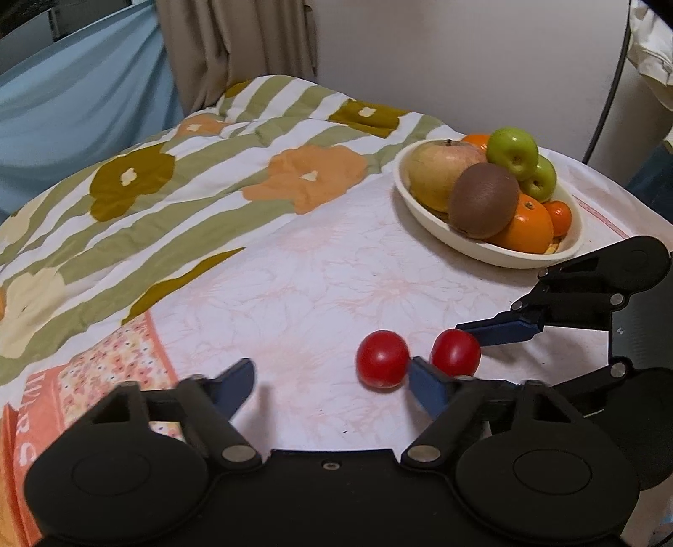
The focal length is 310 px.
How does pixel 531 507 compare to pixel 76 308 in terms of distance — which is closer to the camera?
pixel 531 507

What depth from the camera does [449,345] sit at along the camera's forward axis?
0.536 ft

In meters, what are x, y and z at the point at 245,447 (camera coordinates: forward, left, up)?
(0.064, 0.020, -0.035)

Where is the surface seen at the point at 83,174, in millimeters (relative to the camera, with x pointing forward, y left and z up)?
(641, 707, 340)

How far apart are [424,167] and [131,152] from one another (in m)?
0.812

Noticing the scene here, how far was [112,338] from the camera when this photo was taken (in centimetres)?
20.4

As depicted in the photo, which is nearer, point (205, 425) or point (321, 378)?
point (205, 425)

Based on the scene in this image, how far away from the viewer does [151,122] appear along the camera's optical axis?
1.007 metres

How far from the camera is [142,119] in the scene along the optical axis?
3.187 feet

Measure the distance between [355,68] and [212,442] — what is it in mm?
1358

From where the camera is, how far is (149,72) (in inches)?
33.65

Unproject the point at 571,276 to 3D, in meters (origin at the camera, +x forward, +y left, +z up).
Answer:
(0.132, -0.129, 0.009)

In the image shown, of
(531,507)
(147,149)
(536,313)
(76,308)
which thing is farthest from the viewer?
(147,149)

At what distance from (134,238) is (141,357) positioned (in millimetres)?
454

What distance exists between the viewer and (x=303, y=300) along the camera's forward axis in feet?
0.712

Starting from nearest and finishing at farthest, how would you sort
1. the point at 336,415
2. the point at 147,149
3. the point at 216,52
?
1. the point at 336,415
2. the point at 147,149
3. the point at 216,52

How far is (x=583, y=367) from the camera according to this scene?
0.169 m

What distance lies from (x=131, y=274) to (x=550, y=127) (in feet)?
3.698

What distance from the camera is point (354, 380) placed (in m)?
0.179

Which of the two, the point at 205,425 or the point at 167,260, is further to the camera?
the point at 167,260

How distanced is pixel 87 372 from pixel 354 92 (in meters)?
1.341

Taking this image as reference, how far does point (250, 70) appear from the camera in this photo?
3.082 feet

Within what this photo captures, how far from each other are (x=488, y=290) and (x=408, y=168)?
0.437 ft
